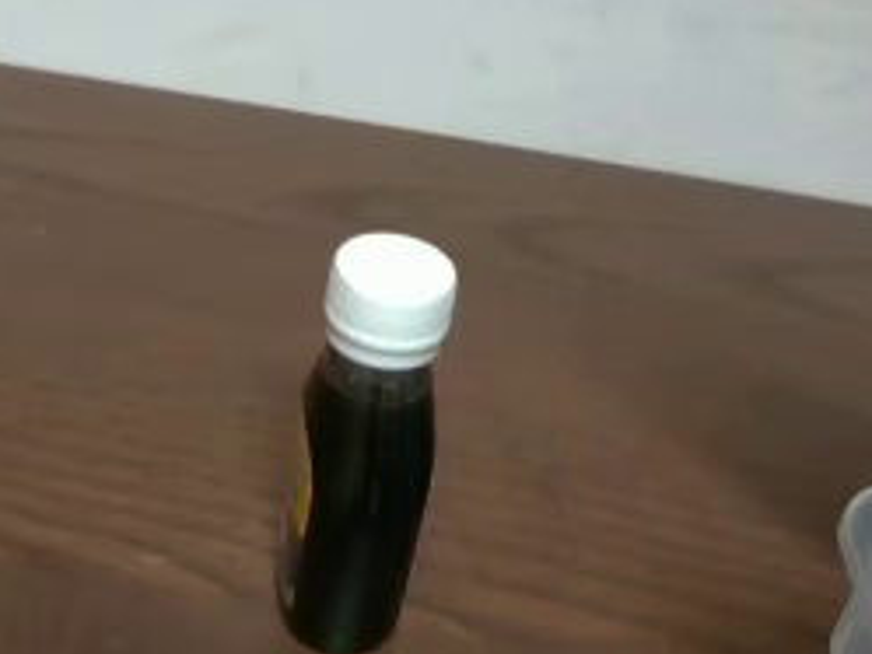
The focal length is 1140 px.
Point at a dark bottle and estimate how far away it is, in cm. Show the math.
Location: (390, 288)
Endpoints: (304, 435), (432, 454)
Span in the image = sqrt((432 - 304)^2 + (454 - 435)^2) = 129 px
Real span: about 3.2 cm
Distance from the camera = focal length * real span / span in the image = 1140 * 3.2 / 129 = 28.3 cm
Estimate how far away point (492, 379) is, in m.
0.432
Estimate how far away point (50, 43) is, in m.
0.617
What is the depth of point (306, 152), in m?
0.583
